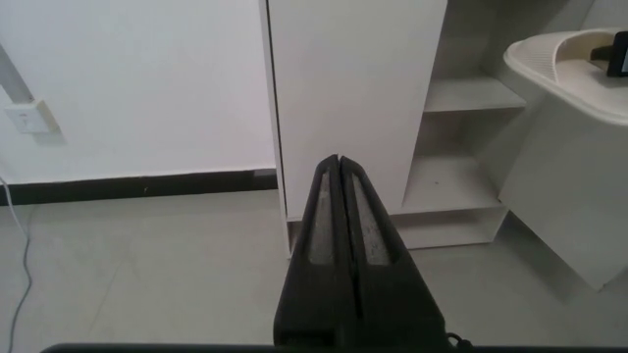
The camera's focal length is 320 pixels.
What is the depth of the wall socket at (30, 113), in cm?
67.3
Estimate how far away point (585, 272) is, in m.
0.475
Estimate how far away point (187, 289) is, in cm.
62.2
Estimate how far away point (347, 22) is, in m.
0.383
